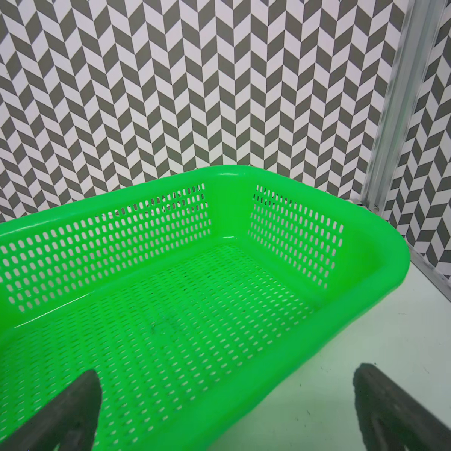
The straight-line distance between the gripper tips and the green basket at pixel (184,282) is 217 mm.
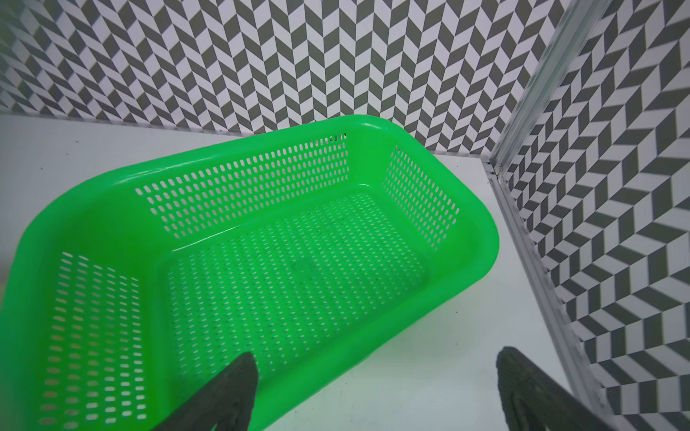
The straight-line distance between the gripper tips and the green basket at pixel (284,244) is 255 mm.
